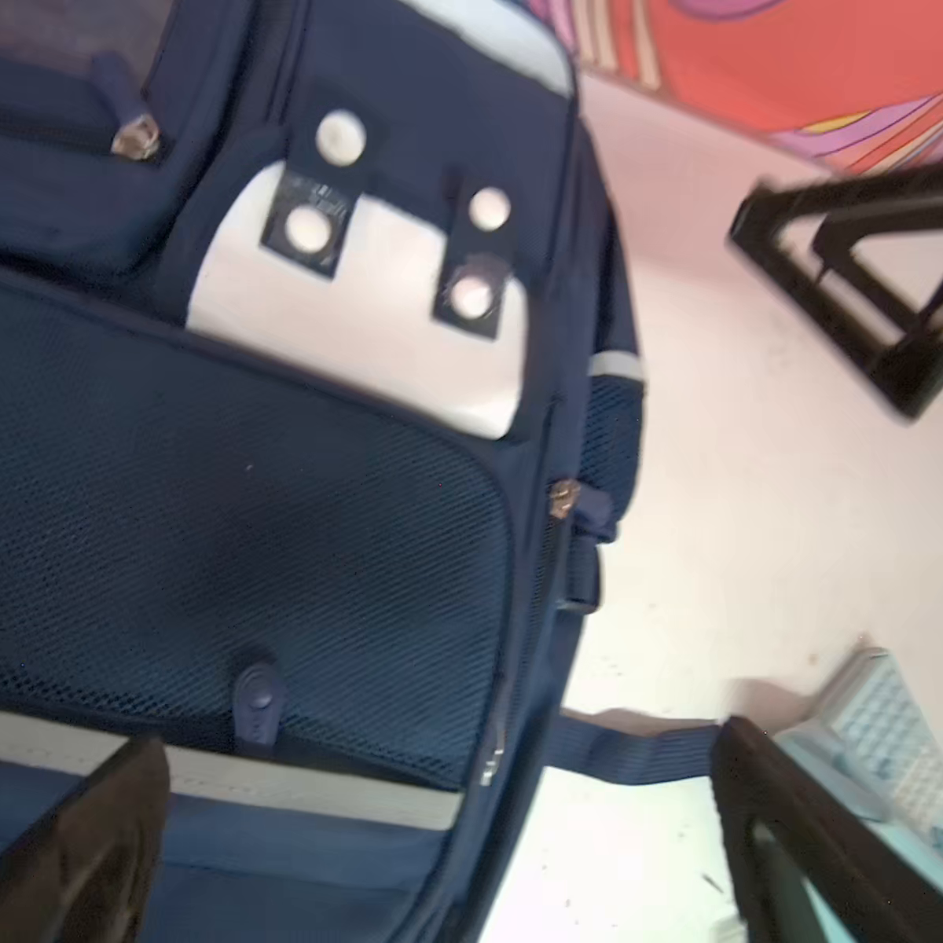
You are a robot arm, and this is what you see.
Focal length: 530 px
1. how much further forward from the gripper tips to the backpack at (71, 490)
approx. 5.9 centimetres
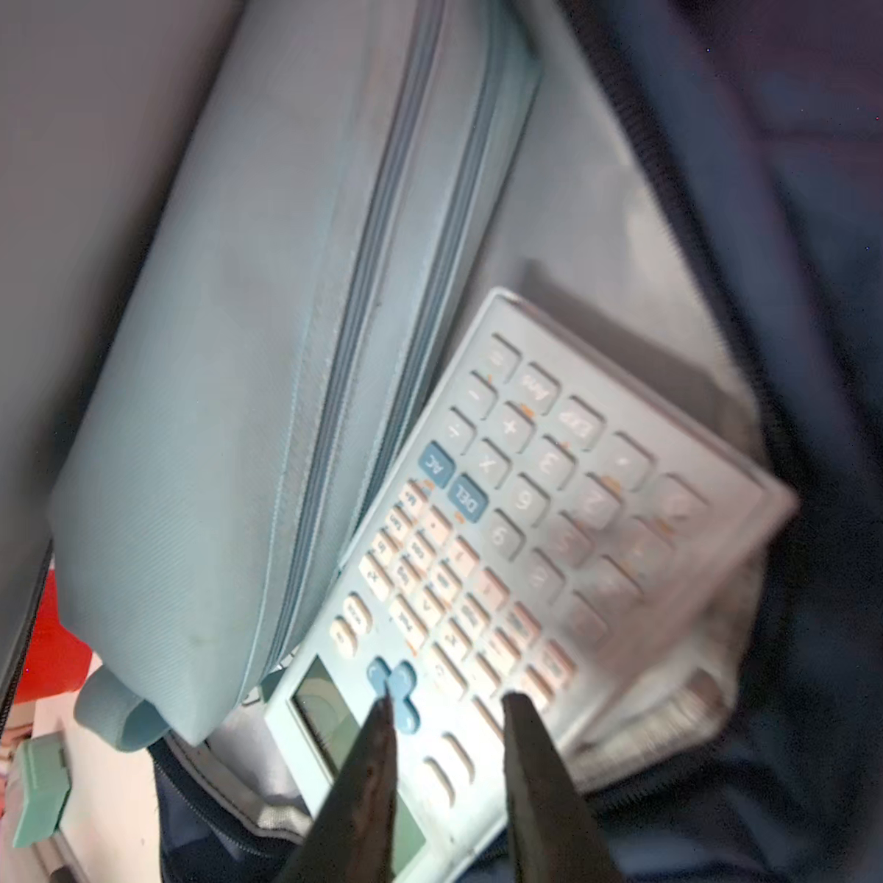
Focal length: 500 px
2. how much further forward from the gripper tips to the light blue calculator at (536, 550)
approx. 3.8 centimetres
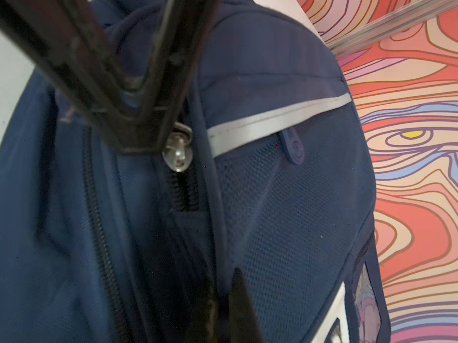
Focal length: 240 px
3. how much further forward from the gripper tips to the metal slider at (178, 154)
approx. 1.4 centimetres
